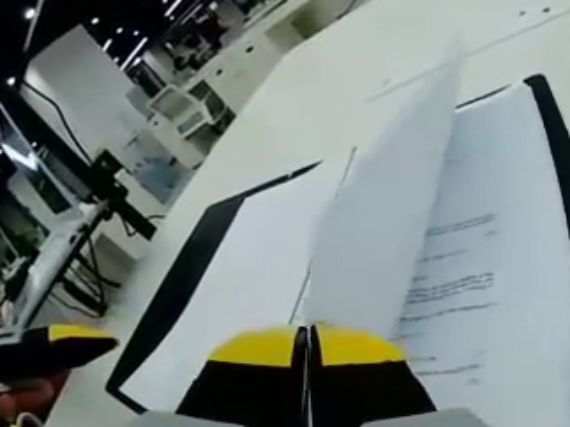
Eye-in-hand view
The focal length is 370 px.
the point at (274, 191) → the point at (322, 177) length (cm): 8.2
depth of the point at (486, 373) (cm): 14.3
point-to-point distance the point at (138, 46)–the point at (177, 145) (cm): 265.3
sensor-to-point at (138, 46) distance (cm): 499.3
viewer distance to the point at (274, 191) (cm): 44.9
